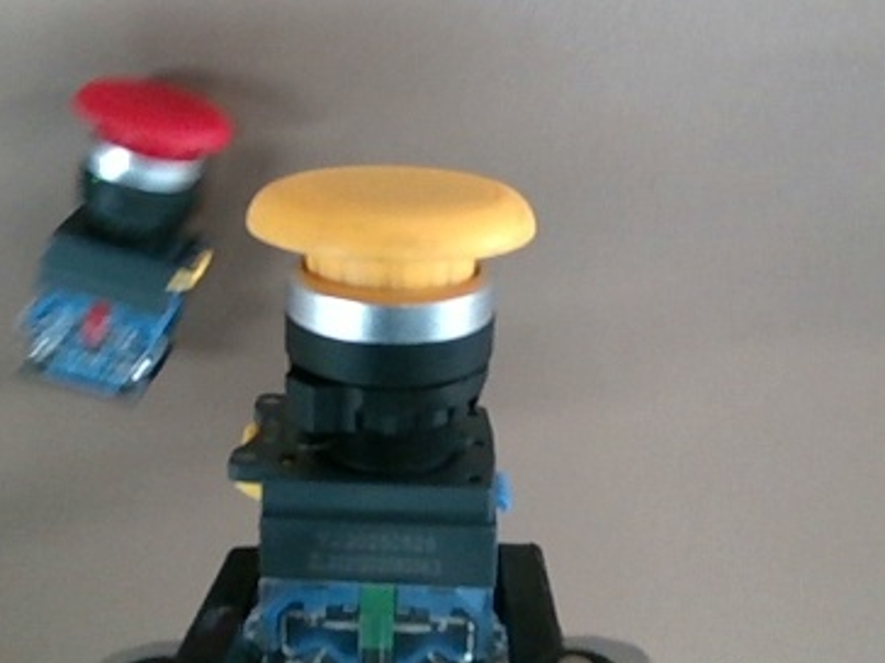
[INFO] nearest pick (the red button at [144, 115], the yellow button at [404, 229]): yellow button
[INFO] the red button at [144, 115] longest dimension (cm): 4
